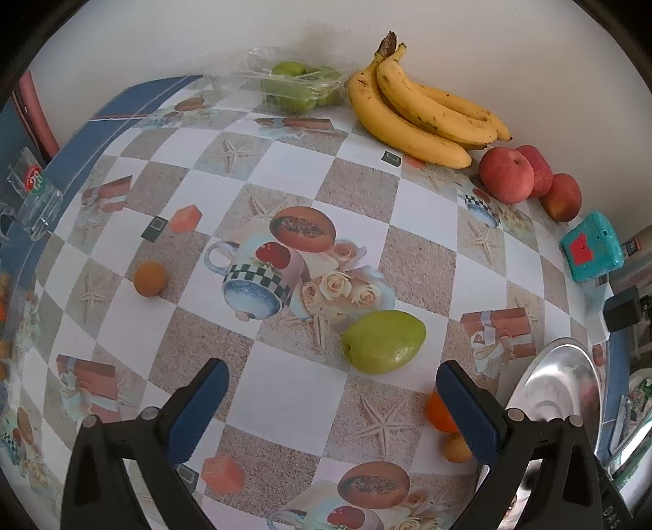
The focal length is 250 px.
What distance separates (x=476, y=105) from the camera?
21.5 centimetres

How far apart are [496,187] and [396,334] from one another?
23.1cm

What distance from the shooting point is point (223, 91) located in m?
0.27

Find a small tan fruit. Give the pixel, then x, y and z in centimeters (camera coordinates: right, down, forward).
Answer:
(456, 447), at (8.6, 11.0, 13.0)

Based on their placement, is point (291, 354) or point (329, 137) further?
point (329, 137)

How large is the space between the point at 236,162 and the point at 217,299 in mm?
138

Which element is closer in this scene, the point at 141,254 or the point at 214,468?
the point at 214,468

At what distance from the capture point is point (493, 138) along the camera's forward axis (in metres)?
0.21

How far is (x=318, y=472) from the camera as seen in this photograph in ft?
0.44

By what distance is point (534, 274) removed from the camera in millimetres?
215

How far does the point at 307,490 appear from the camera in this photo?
12.6cm

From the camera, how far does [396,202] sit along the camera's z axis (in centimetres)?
21.5

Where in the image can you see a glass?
(36,204)

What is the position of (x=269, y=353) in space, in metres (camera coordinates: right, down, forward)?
(-0.041, 0.044, 0.159)

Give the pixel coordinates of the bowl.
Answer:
(558, 387)

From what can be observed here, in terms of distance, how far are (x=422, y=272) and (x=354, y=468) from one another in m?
0.16

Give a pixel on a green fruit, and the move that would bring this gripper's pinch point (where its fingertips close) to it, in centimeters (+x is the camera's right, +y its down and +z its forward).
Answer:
(383, 341), offset (3.0, -0.4, 0.7)

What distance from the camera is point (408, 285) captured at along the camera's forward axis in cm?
18.9

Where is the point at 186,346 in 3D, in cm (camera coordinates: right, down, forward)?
(-10.1, 4.2, 15.2)

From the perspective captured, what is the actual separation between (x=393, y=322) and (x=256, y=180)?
169mm

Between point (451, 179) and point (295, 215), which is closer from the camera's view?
point (295, 215)
